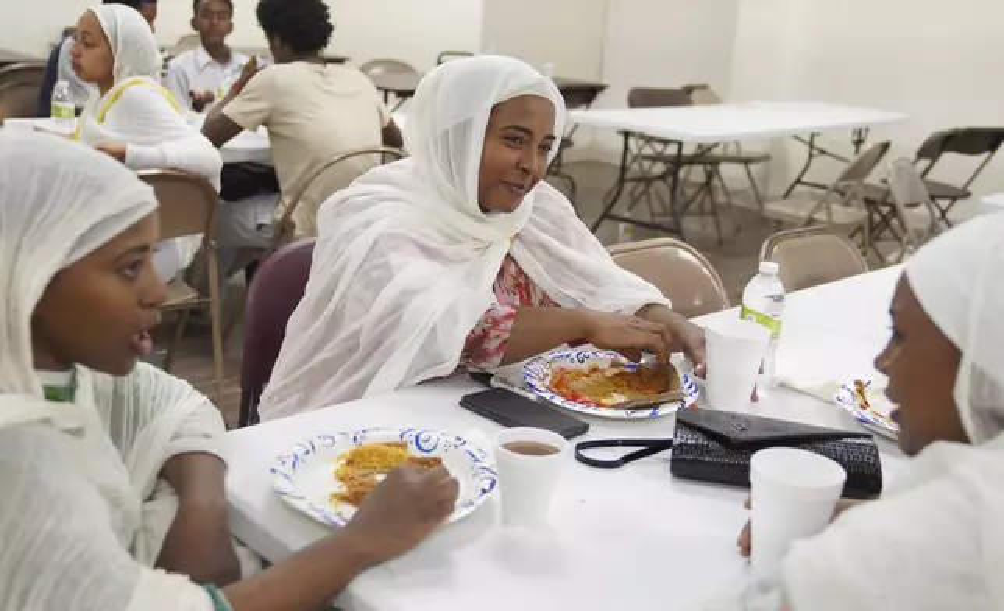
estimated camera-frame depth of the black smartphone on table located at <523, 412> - 6.1 feet.
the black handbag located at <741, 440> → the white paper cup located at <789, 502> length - 0.8 feet.
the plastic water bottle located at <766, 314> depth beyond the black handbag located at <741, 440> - 1.3 feet.
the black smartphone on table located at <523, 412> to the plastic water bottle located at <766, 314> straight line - 1.4 feet.
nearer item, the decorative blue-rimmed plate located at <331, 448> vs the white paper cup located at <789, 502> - The white paper cup.
